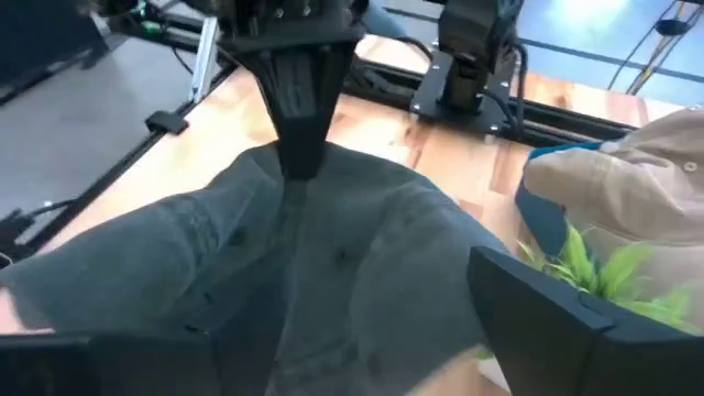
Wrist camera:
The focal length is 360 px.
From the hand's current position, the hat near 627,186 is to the right.
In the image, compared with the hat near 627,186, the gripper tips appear lower.
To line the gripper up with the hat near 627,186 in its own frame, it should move 21.1 centimetres right and 3.4 centimetres down.
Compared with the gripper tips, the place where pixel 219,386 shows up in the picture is lower.
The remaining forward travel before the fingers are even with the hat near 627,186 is 17.3 centimetres.
